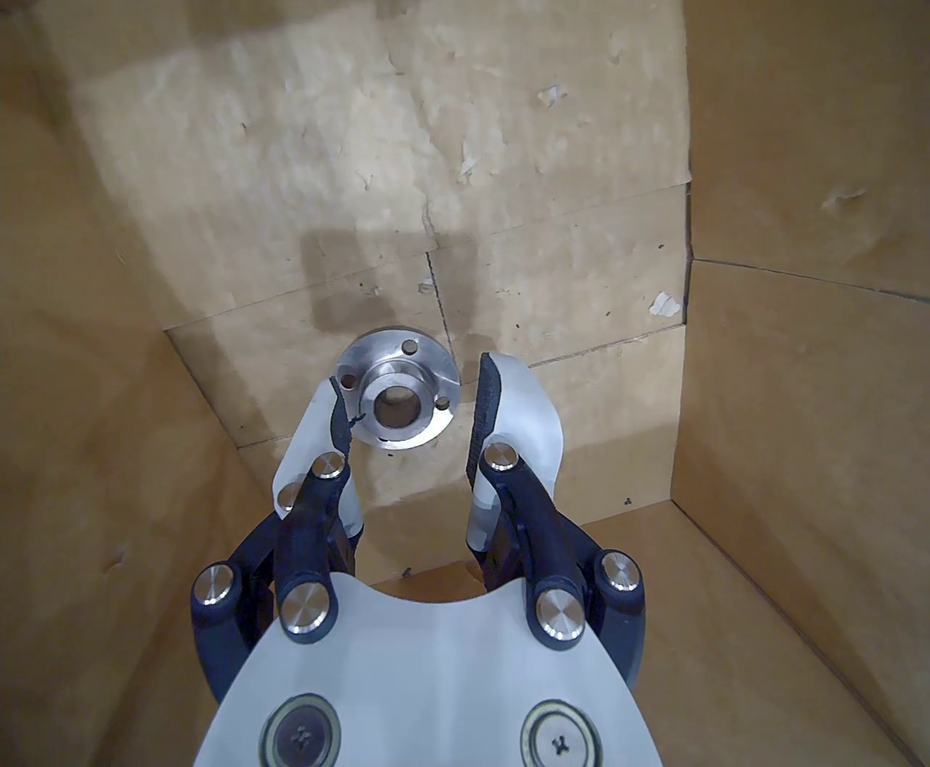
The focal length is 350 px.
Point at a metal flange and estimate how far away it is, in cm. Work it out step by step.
Position in the image: (398, 397)
Endpoints: (384, 330), (418, 445)
Size in the image = √((418 − 384)² + (445 − 330)²) = 120 px
True size ≈ 5.3 cm
Distance = focal length × true size ÷ size in the image = 350 × 5.3 ÷ 120 = 15.5 cm
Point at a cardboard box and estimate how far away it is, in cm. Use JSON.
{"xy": [568, 275], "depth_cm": 14.4}
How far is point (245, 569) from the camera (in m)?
0.074
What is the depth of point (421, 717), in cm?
4.8
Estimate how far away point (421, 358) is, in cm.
14.7
